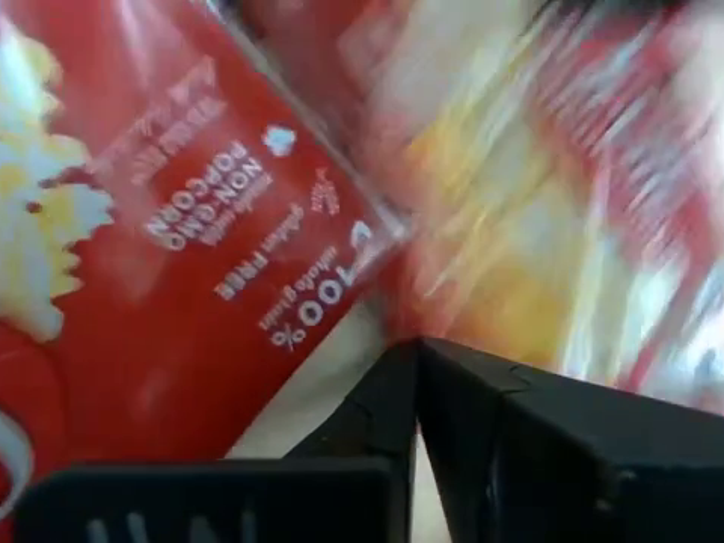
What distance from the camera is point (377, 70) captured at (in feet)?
0.35

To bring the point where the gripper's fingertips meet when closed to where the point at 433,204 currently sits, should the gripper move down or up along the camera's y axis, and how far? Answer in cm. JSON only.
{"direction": "up", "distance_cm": 3.5}

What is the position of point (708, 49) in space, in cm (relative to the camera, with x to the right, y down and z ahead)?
(14.5, -9.3, 20.2)

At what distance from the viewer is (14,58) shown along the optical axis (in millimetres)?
73

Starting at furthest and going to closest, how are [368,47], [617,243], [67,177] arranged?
[617,243] → [368,47] → [67,177]

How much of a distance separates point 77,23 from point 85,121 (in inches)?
0.65

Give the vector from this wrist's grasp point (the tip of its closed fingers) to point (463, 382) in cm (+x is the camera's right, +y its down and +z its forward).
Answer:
(0.4, -0.3, -3.4)

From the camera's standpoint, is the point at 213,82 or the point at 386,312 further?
the point at 386,312

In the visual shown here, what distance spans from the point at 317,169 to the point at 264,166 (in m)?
0.01

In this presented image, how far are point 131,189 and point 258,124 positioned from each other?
2.4 centimetres

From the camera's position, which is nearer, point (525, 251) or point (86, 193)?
point (86, 193)

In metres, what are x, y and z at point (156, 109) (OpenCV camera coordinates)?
(-0.033, -0.026, 0.079)

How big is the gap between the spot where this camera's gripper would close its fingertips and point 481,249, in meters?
0.03

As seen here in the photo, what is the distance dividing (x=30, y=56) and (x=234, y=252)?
4.2cm

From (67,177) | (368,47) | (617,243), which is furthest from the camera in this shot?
(617,243)

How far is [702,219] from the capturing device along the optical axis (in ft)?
0.63

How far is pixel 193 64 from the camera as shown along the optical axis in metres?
0.08

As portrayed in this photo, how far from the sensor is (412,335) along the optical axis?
0.11 metres

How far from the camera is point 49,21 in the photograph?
76 mm

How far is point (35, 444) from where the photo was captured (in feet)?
0.23

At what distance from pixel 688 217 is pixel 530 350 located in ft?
0.37

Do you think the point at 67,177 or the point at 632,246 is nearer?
the point at 67,177

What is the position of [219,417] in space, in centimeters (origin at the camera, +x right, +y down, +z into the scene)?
(-2.4, 2.5, 8.3)

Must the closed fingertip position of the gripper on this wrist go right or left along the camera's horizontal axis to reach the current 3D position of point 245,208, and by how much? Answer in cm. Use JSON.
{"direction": "left", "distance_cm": 3.1}

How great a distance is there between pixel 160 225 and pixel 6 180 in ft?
0.07

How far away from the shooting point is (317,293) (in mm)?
92

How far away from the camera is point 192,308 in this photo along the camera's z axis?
80 millimetres
